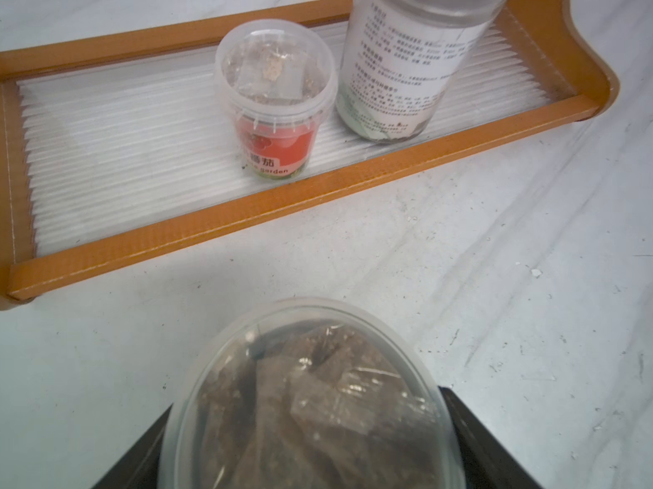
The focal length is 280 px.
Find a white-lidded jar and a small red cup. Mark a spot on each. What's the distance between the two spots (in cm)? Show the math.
White-lidded jar: pixel (399, 73), depth ≈ 17.1 cm
Small red cup: pixel (276, 104), depth ≈ 14.9 cm
Difference in the image plane ≈ 7.9 cm
Depth difference = 17.1 - 14.9 = 2.2 cm
Straight-line distance = sqrt(difference in the image plane^2 + depth difference^2) = sqrt(7.9^2 + 2.2^2) = 8.2 cm
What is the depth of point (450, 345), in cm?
19.4
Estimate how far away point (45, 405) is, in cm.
16.0
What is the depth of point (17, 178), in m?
0.188
